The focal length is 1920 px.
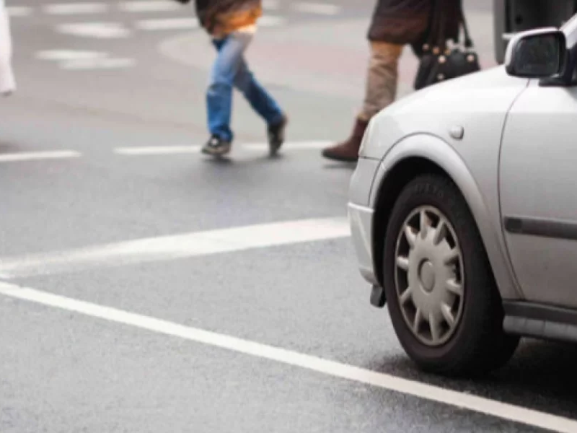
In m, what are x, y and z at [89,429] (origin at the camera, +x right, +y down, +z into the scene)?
(-0.63, 0.67, 6.01)

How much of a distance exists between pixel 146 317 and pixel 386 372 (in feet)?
4.40

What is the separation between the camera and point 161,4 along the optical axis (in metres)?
30.8

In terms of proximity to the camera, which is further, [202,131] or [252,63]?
[252,63]

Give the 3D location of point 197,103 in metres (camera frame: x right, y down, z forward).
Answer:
(-0.81, -1.01, 17.19)

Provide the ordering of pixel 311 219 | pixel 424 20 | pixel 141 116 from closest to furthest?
pixel 311 219, pixel 424 20, pixel 141 116

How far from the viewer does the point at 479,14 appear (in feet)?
88.0

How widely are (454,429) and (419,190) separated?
3.58 feet

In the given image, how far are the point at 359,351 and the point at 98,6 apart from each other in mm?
23480

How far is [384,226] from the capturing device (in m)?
7.11

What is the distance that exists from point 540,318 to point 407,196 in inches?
30.7

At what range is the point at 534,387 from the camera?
6.59m

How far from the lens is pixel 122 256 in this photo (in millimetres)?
9356

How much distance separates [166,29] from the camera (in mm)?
25650

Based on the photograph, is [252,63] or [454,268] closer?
[454,268]

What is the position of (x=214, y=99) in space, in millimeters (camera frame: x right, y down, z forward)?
(-530, -835, 13738)

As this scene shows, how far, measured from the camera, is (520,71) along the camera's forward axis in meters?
6.23

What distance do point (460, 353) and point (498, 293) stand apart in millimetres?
249

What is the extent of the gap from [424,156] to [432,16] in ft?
20.6

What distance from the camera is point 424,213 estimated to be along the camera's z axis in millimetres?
6724

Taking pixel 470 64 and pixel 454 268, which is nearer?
pixel 454 268

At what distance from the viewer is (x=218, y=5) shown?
13.5 m

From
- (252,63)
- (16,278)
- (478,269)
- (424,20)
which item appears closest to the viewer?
(478,269)
